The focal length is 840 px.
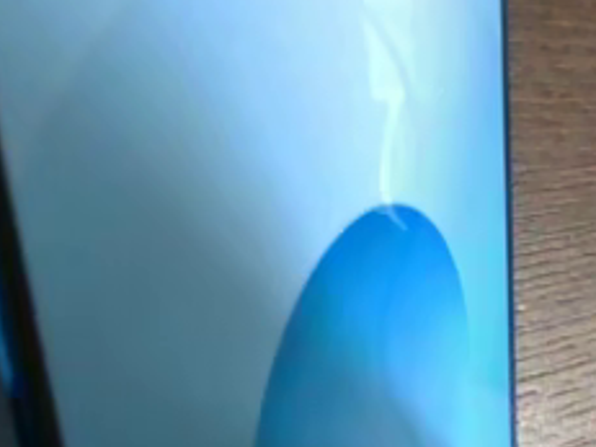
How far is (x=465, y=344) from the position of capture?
3.92 inches

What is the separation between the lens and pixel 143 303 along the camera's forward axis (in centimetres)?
7.2

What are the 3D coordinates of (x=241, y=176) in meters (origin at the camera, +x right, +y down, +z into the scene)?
(-0.005, -0.004, 0.077)

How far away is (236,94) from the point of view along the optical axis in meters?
0.075

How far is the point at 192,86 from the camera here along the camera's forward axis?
0.073 m

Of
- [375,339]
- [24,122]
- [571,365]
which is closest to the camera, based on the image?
[24,122]

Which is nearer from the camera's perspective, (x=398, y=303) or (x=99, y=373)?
(x=99, y=373)

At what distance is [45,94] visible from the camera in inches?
2.59

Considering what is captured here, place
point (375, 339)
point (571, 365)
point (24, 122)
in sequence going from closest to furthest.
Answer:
point (24, 122)
point (375, 339)
point (571, 365)

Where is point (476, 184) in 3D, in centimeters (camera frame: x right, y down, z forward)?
(2.1, -0.4, 9.8)

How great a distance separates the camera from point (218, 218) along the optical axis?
0.076 meters

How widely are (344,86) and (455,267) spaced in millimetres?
27

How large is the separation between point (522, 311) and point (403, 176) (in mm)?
41

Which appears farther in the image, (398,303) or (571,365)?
(571,365)

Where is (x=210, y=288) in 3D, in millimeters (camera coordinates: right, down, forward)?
(-8, 6, 76)

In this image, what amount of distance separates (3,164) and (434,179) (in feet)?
0.152

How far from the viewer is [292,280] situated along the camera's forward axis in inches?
3.21

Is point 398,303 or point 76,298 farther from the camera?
point 398,303

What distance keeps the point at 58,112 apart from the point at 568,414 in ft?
0.312

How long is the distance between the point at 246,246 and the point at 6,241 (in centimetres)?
2.1

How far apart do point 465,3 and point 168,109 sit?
0.038m

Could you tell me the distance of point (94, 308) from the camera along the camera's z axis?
70 mm

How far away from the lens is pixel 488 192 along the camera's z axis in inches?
3.94
